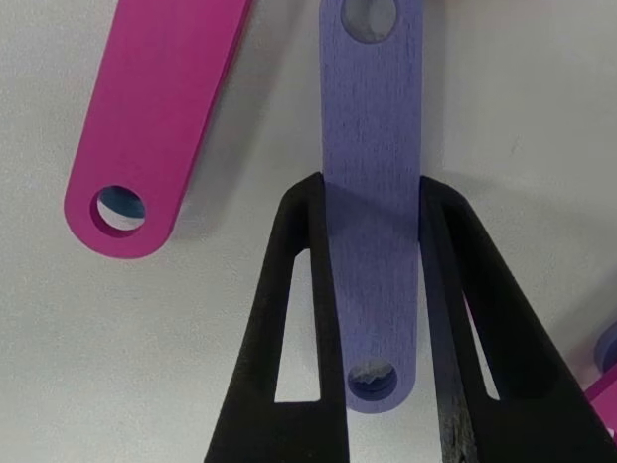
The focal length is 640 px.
How much distance separates the camera from the pink flat bar at (174, 51) in inches? Return JSON. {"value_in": 4.2}
Need the closer of pixel (218, 406) and pixel (335, 99) to the camera. Return JSON. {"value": "pixel (335, 99)"}
Quick one: depth of the purple bar at (370, 170) in inches? Return JSON. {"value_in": 4.4}
From where this photo was taken, how far away is pixel (144, 235) in inches? Return JSON. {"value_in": 4.6}
How far from the camera would you say pixel (54, 360) is in inches? Return JSON. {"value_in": 5.4}
What's the camera depth reading for pixel (42, 169) in inches? Return JSON. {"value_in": 4.9}
Kindly provide the distance between pixel (218, 406) and the pink flat bar at (174, 51). [inches] Return JSON. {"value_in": 3.0}
Now determine: pixel (329, 107) or pixel (249, 294), which is farther from the camera? Return JSON. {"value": "pixel (249, 294)"}
